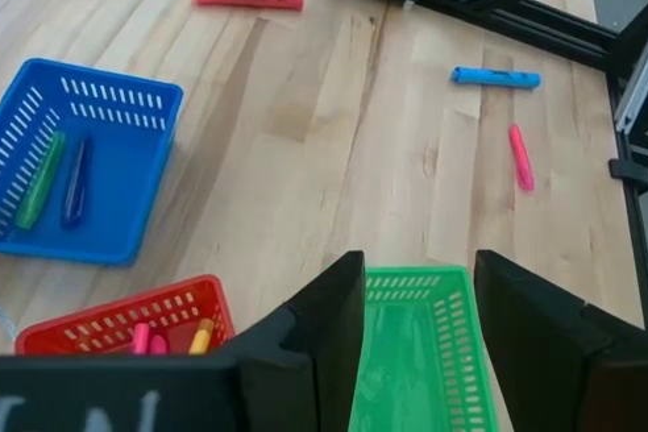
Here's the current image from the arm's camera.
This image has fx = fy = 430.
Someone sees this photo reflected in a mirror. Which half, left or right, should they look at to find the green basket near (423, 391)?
left
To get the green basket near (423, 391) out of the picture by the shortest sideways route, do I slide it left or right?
right
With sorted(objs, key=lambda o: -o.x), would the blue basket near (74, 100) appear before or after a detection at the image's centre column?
after
